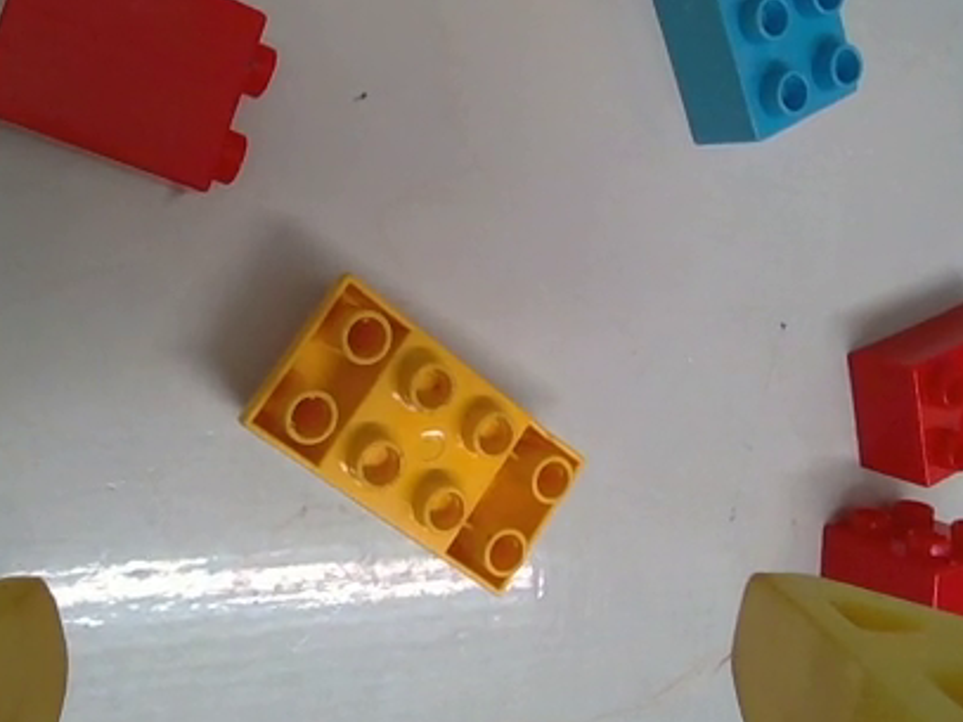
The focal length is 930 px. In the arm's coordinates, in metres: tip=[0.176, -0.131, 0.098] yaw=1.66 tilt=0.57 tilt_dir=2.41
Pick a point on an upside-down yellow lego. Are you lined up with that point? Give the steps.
Upside-down yellow lego: pixel (410, 465)
Going straight down, the gripper lands at: (196, 440)
Error right in the image: about 0.033 m
Error up in the image: about -0.004 m
Image right, in the arm's axes = (cos(yaw), sin(yaw)) = (cos(1.66), sin(1.66)) = (-0.089, 0.996)
Image up, in the arm's axes = (-sin(yaw), cos(yaw)) = (-0.996, -0.089)
Move = error right * image right + error up * image up = 0.033 * (-0.089, 0.996) + (-0.004) * (-0.996, -0.089) = (0.001, 0.033) m
New position = tip + move = (0.176, -0.131) + (0.001, 0.033) = (0.177, -0.098) m
Length of the move = sqrt(0.001^2 + 0.033^2) = 0.033 m
Lined up (within 0.02 m)? 0.033 >= 0.02, so no
